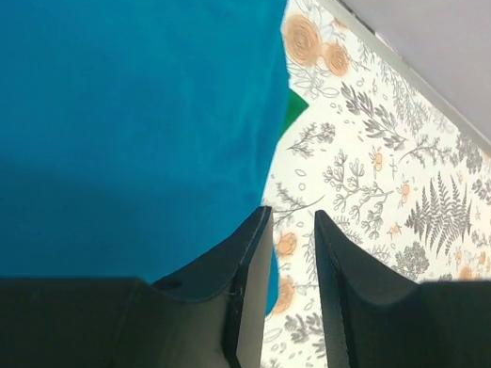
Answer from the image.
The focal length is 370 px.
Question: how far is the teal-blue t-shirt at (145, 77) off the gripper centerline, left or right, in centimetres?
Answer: 7.8 left

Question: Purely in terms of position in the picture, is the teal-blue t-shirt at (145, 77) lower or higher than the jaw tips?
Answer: higher

